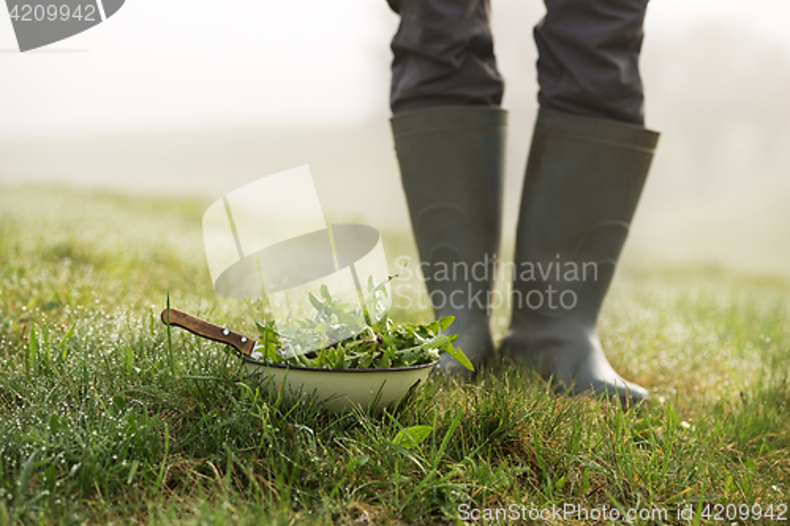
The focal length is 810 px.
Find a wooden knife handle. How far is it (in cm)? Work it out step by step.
Position in the image: (207, 330)
Edges: (161, 311), (253, 346)
Size in pixels = sqrt((253 - 161)^2 + (346 - 311)^2) = 98 px
Physical size: about 10.4 cm
Distance from the camera = focal length * physical size / size in pixels = 810 * 10.4 / 98 = 86.0 cm
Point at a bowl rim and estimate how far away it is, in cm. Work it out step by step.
Position in the image: (324, 370)
Edges: (242, 359), (438, 362)
Size in pixels = sqrt((438 - 242)^2 + (362 - 359)^2) = 196 px
Physical size: about 20.9 cm
Distance from the camera = focal length * physical size / size in pixels = 810 * 20.9 / 196 = 86.4 cm
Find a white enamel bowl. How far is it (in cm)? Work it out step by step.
Position in the image: (342, 384)
Edges: (250, 375), (424, 384)
Size in pixels = sqrt((424 - 250)^2 + (384 - 375)^2) = 174 px
Physical size: about 18.2 cm
Distance from the camera = focal length * physical size / size in pixels = 810 * 18.2 / 174 = 84.7 cm
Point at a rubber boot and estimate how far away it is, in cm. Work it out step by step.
Position in the image: (574, 245)
Edges: (555, 384), (590, 119)
Size in pixels = sqrt((590 - 555)^2 + (384 - 119)^2) = 267 px
Physical size: about 40.0 cm
Distance from the camera = focal length * physical size / size in pixels = 810 * 40.0 / 267 = 121.3 cm
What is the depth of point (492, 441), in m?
0.879
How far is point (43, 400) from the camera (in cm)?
86.2
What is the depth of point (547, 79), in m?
1.212
